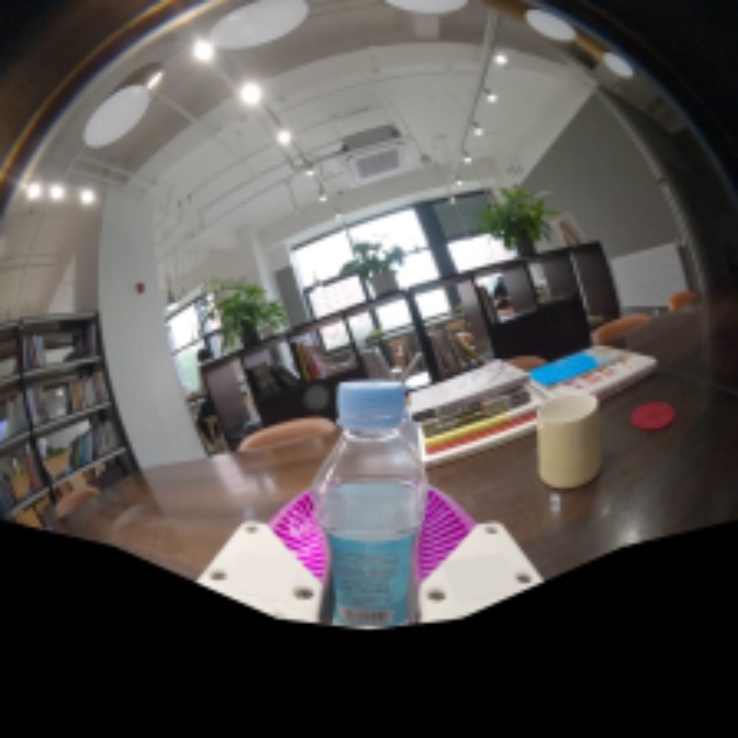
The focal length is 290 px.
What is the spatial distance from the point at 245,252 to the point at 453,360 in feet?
17.87

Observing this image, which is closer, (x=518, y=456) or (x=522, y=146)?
(x=518, y=456)

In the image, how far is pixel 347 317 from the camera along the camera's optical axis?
166.4 cm

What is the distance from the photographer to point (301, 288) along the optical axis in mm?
6069

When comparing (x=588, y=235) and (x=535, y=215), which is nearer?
(x=535, y=215)

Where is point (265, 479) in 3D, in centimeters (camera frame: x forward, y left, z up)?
(61.7, 24.9, -26.4)

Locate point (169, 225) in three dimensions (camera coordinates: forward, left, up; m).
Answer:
(3.604, 3.487, 2.479)

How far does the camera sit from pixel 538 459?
1.129ft

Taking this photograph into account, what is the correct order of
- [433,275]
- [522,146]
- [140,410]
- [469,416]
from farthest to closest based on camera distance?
[433,275], [522,146], [140,410], [469,416]

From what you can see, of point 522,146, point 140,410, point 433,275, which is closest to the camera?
point 140,410

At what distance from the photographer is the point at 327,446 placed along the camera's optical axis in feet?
2.43

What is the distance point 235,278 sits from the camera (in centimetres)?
550.4

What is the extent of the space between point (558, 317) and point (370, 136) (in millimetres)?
2909

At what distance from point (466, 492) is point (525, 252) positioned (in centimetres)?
173.0

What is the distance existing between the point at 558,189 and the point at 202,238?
21.456 ft

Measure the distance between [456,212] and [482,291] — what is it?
16.680 ft

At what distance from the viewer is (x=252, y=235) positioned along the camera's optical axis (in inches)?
210.78

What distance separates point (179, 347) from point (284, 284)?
3.05 metres

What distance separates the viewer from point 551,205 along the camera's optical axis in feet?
11.86

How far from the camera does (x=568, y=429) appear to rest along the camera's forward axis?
0.25m

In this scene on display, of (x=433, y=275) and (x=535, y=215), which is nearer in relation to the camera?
(x=535, y=215)

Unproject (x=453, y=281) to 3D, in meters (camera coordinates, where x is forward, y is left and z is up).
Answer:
(1.647, -0.504, 0.524)

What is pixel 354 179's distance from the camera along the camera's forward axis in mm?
3264
